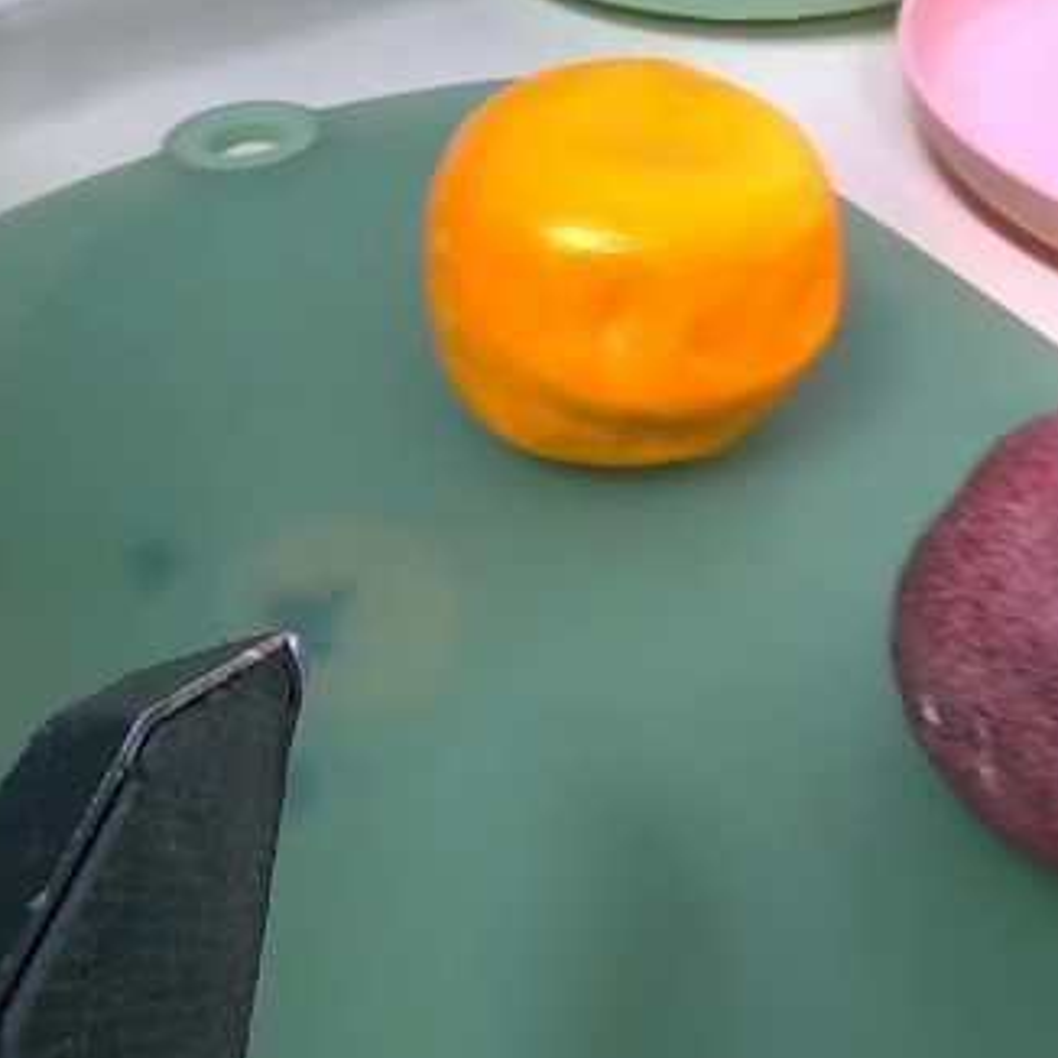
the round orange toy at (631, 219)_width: 7 cm
